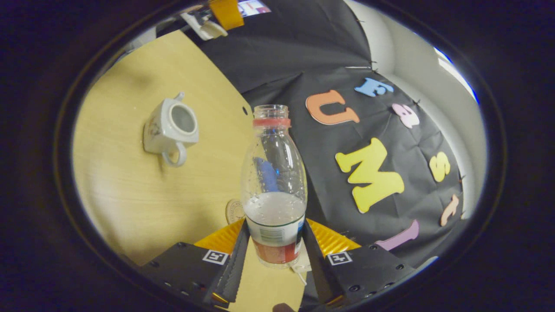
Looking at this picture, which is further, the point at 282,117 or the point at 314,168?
the point at 314,168

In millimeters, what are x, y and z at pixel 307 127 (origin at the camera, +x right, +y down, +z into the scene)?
(162, -200, 742)

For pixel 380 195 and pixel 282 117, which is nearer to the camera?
pixel 282 117

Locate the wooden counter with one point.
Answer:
(121, 190)

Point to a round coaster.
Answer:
[234,211]

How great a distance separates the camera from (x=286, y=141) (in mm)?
108

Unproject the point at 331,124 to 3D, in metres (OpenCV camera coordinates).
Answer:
(0.298, -0.224, 0.726)

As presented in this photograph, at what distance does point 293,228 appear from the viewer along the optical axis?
4.30 inches

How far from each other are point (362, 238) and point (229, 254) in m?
0.667

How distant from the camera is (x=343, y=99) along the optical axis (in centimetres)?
79.8

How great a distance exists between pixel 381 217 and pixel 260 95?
116.4cm

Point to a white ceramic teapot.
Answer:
[170,130]

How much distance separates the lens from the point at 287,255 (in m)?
0.118

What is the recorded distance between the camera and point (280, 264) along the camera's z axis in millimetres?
121

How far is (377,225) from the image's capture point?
0.454 metres

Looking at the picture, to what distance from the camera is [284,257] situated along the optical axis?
118mm

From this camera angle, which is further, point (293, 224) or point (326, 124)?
point (326, 124)

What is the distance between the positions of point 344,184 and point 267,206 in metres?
0.581

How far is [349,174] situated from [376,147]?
0.252 metres

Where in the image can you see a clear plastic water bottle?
(274, 182)

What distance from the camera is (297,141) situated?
2.362 ft
